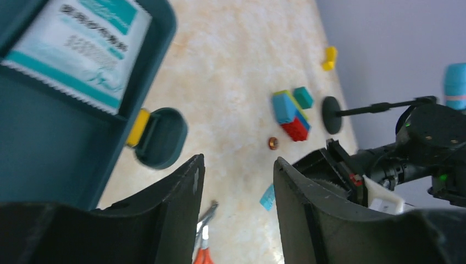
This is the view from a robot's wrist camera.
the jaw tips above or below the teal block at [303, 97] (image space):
below
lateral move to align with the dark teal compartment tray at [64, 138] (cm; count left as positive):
+11
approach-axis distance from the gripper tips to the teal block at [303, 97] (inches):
13
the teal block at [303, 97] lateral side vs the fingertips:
right
